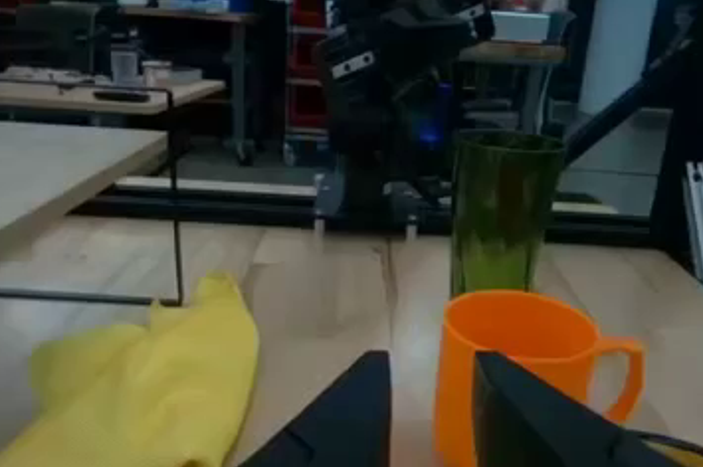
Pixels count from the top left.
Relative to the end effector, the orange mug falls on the right.
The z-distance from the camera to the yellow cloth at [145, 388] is 14.6 inches.
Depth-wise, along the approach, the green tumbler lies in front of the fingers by 15.2 inches.
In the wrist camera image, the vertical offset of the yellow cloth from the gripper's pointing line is 5.2 inches down.
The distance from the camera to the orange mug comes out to 15.5 inches.
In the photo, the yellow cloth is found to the left of the gripper.
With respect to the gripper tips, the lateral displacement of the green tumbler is 3.2 inches to the right.
